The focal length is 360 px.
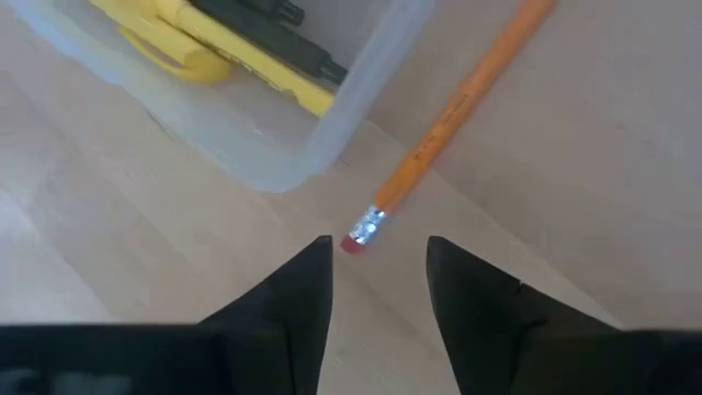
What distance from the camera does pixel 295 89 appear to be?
133mm

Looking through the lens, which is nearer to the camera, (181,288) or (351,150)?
(351,150)

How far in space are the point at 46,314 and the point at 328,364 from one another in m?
0.152

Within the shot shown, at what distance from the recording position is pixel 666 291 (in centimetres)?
10.8

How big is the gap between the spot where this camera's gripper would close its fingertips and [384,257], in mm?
23

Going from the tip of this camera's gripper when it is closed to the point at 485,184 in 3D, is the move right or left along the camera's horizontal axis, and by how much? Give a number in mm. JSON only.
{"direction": "right", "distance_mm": 36}

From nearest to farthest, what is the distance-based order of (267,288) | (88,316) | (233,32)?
(267,288) → (233,32) → (88,316)

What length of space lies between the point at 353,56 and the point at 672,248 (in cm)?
12.3

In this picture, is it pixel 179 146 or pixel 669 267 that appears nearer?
pixel 669 267

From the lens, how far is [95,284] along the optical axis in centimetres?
17.1

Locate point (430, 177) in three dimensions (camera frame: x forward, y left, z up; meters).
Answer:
(0.128, -0.028, 0.007)

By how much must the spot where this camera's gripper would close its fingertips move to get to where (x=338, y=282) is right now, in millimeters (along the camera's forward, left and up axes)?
(28, 15, -14)

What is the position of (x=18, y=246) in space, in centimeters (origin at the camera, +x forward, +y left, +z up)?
(18.6, 17.4, -2.6)

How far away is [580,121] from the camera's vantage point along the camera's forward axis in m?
0.115

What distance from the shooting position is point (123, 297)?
166mm

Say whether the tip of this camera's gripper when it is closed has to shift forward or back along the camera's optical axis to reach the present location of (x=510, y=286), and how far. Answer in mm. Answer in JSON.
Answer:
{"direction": "back", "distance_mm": 36}

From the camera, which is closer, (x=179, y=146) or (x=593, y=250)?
(x=593, y=250)

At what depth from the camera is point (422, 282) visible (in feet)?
0.420

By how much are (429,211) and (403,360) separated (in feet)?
0.181

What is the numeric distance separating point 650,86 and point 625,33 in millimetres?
18

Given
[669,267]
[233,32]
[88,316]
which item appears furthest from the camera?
[88,316]

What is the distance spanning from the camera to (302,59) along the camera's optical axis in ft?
0.442

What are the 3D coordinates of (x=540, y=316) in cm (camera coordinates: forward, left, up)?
(6.2, -3.3, -2.1)

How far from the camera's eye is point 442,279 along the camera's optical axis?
9.6 cm

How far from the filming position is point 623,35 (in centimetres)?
11.1

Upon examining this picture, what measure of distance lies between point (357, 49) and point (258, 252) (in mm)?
89
